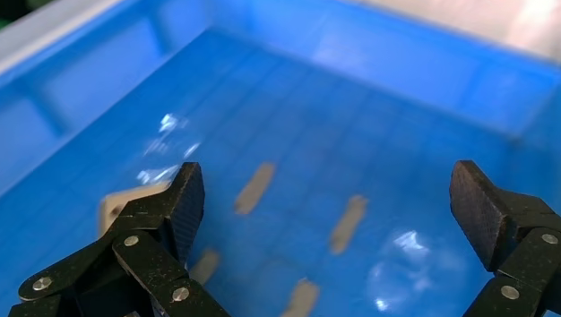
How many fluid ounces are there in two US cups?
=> 16 fluid ounces
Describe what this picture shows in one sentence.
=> Two black gripper fingers are above a blue bin that holds a small beige object and some clear, shiny items, with grayish elongated marks on its floor.
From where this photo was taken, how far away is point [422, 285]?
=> About 0.245 metres
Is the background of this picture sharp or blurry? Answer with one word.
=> Blurry
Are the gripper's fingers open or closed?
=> The gripper is open.
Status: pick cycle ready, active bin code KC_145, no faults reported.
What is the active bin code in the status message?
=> The active bin code is KC_145.
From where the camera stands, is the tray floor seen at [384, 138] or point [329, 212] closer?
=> Point [329, 212]
